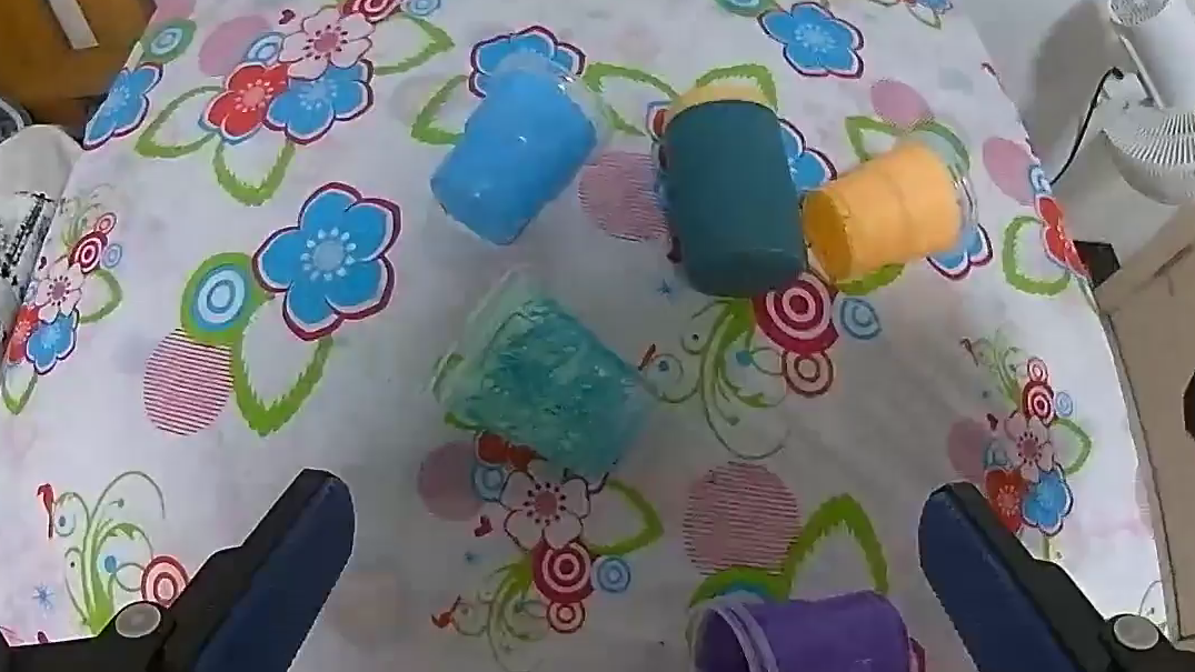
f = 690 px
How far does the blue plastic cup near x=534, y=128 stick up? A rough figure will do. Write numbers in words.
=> Sixty-seven millimetres.
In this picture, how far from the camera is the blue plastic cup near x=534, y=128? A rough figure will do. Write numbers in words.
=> Three hundred thirty-three millimetres.
